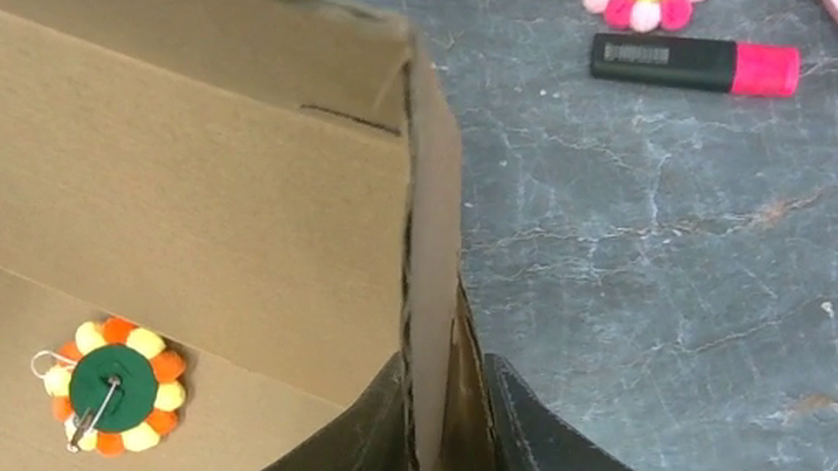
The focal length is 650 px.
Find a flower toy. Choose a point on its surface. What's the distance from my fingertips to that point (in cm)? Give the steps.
Where the fingertips would meet: at (449, 368), depth ≈ 14.9 cm
Flower toy: at (114, 384), depth ≈ 30.9 cm
Forward = object depth − fingertip depth = 30.9 − 14.9 = 16.0 cm
Right of the fingertips ≈ -16.3 cm
Down from the fingertips ≈ 3.1 cm
Distance = √(forward² + right² + down²) = √(16.0² + (-16.3)² + 3.1²) = 23.0 cm
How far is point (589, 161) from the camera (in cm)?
34.0
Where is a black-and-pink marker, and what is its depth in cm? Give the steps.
Pixel: (709, 65)
Opposite edges: (592, 53), (798, 74)
Span in the image = √((798 − 592)² + (74 − 53)²) = 207 px
Real span ≈ 10.5 cm
Distance from the camera = focal length × real span ÷ span in the image = 650 × 10.5 ÷ 207 = 33.0 cm
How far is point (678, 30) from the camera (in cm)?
34.8
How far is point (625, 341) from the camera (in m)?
0.327
